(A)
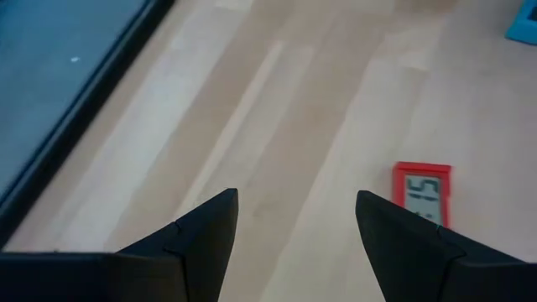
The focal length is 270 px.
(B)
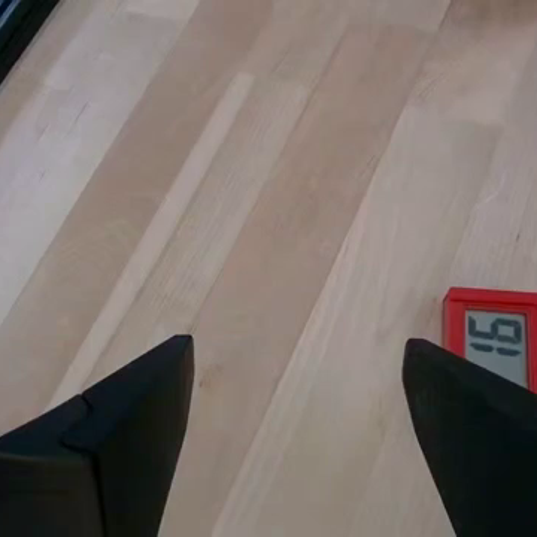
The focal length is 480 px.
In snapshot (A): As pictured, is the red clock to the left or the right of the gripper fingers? Right.
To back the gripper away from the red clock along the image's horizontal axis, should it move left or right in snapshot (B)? Left.
